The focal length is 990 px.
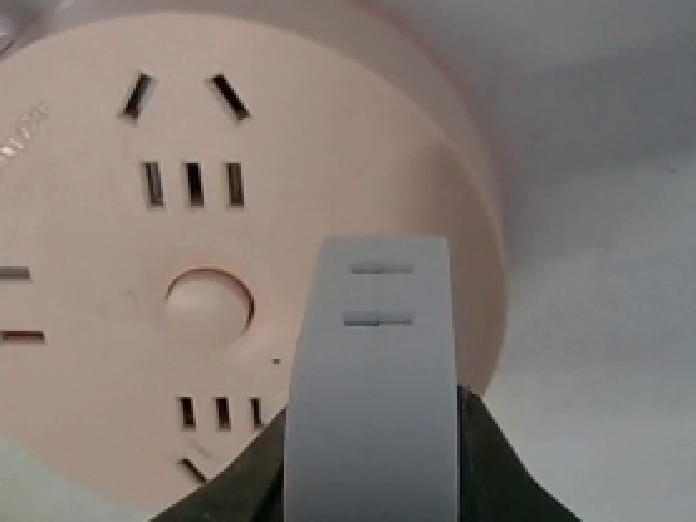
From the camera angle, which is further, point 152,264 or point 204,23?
point 152,264

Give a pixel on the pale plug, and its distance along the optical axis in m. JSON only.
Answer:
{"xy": [375, 327], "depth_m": 0.108}

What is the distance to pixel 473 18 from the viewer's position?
16.7 centimetres

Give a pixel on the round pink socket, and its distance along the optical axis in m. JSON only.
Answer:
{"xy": [106, 252], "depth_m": 0.160}

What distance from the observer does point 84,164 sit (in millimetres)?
152

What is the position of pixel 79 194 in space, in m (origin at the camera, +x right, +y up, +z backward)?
(-0.041, 0.010, -0.155)

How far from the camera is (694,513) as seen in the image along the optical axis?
22.0cm

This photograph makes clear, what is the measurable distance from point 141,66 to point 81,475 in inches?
3.25

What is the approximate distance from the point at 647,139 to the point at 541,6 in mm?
32

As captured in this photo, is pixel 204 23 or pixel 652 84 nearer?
pixel 204 23

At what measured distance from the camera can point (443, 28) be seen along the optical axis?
0.553 feet

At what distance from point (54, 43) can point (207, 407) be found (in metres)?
0.067

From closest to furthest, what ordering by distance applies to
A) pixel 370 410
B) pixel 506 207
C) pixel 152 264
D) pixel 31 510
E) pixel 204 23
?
1. pixel 370 410
2. pixel 204 23
3. pixel 152 264
4. pixel 506 207
5. pixel 31 510

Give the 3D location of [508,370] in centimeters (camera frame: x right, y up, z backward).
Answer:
(3.4, -2.3, -20.3)

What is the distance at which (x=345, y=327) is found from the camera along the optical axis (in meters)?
0.108

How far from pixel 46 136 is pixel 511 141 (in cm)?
7.9

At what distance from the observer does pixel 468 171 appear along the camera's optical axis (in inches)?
5.88

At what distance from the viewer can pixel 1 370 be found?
0.174 meters

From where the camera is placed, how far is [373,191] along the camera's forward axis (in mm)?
151
